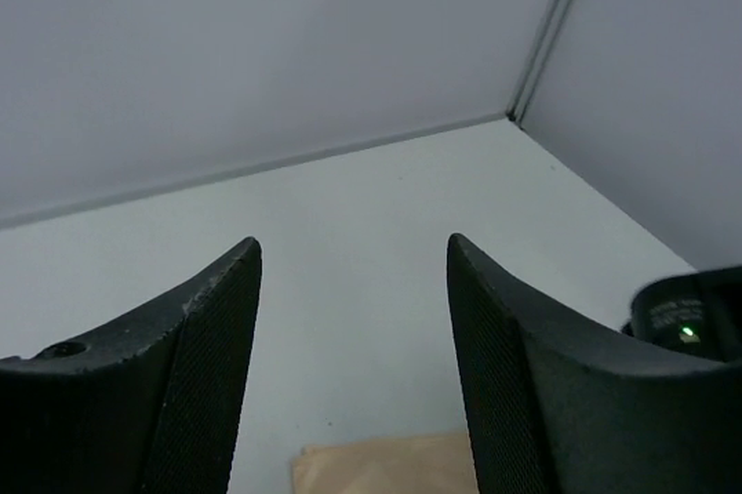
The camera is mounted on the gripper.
<question>Which direction and how far sideways to align the fingertips with the cloth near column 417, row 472?
(a) 5.6 cm right
(b) 5.6 cm left</question>
<answer>a</answer>
<question>How far is the cloth from where the picture was taken?
(a) 148.7 cm
(b) 265.3 cm
(c) 83.3 cm
(d) 46.7 cm</question>
<answer>d</answer>
